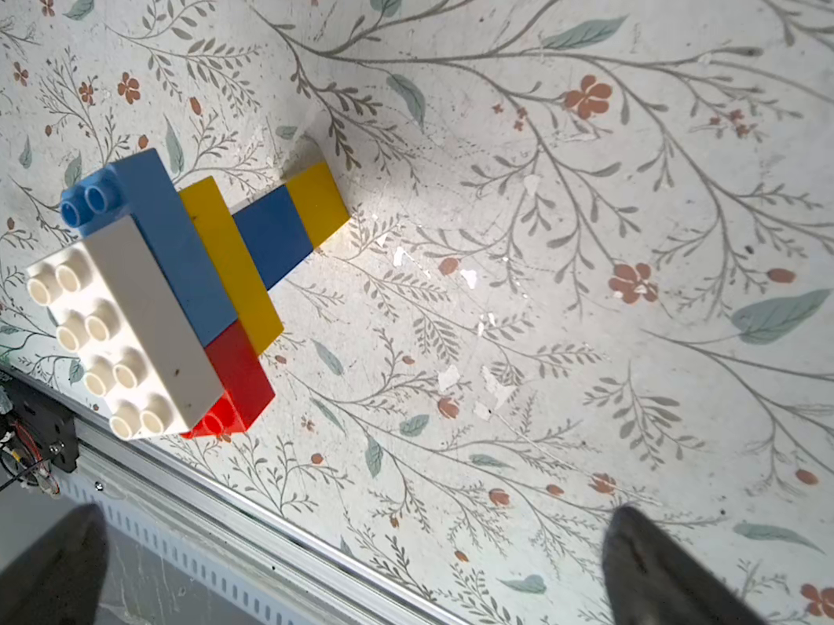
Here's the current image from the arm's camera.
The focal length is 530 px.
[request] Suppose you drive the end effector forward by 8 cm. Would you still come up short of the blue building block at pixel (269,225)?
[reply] yes
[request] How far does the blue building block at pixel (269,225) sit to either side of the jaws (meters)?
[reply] left 0.039
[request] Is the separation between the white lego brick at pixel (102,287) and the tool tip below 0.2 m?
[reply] yes
